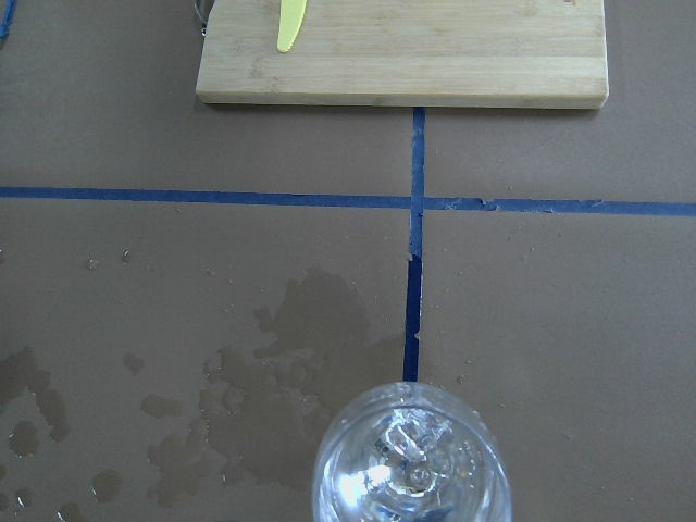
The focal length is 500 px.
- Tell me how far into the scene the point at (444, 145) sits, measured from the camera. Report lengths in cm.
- 40.3cm, roughly.
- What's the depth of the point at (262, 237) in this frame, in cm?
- It's roughly 40.0cm from the lens.
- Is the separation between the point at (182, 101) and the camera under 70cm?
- yes
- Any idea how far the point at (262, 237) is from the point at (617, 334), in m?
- roughly 0.270m
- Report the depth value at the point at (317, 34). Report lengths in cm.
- That's 42.3cm.
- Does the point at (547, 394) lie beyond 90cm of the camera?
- no
